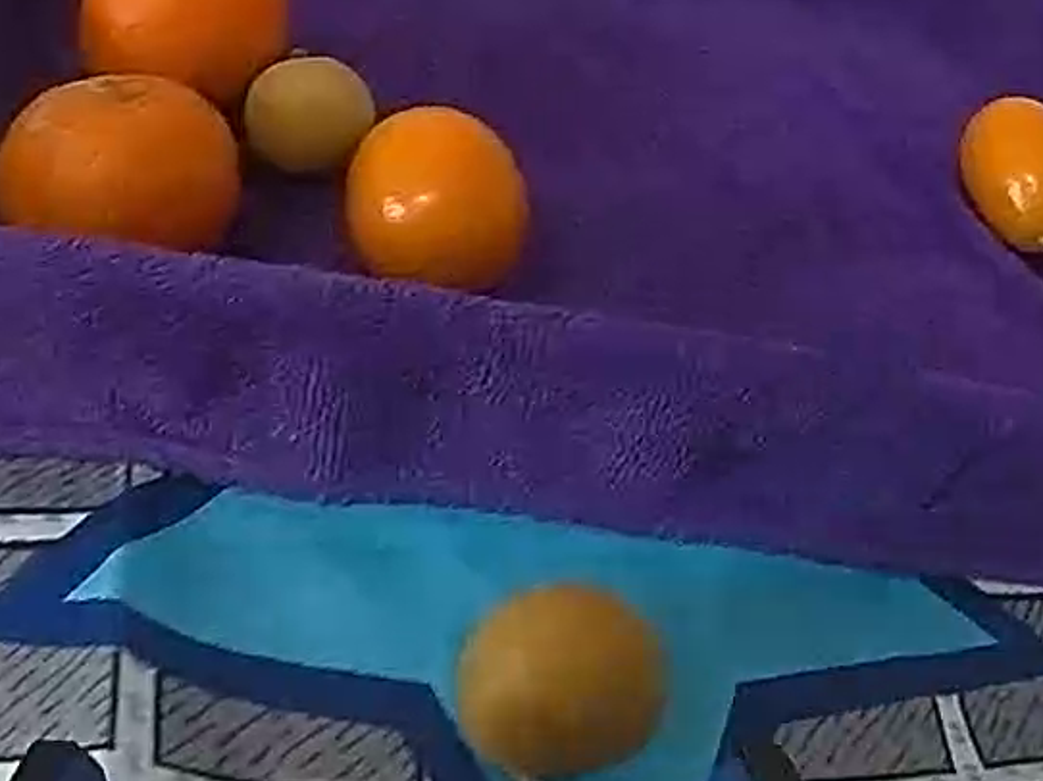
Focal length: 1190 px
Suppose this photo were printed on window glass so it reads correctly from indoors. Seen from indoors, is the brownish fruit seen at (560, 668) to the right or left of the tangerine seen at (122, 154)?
right
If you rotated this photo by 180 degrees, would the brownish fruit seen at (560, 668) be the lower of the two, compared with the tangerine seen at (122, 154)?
no
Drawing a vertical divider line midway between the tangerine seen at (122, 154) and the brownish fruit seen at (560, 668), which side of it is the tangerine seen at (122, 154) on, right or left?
left
